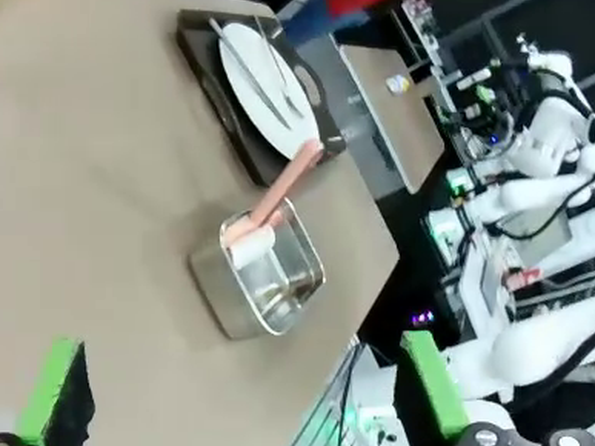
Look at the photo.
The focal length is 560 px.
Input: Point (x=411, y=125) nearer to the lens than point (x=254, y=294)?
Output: nope
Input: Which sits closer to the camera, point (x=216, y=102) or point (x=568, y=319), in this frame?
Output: point (x=216, y=102)
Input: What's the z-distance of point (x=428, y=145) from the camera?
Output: 255.2 centimetres
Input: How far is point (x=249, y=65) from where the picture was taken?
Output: 84.6 centimetres
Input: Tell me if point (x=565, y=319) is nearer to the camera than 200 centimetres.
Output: yep
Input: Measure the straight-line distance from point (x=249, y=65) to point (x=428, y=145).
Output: 184.3 centimetres
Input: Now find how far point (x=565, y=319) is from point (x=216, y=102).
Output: 66.4 centimetres
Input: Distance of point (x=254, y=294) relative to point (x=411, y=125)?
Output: 192.7 centimetres
